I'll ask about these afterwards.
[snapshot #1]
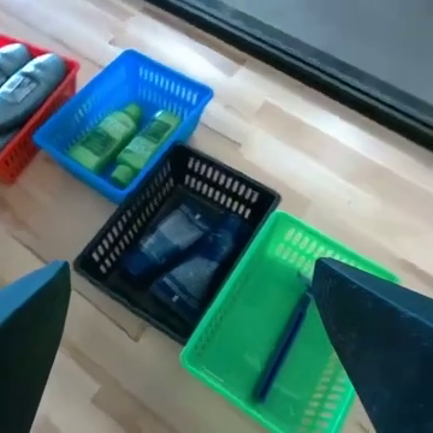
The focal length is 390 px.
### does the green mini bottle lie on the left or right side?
Left.

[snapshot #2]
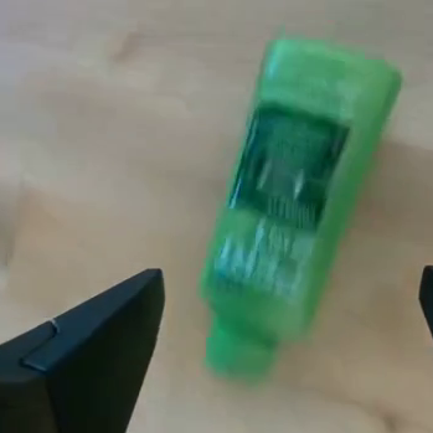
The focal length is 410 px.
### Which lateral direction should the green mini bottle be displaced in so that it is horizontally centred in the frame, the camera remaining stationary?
Left.

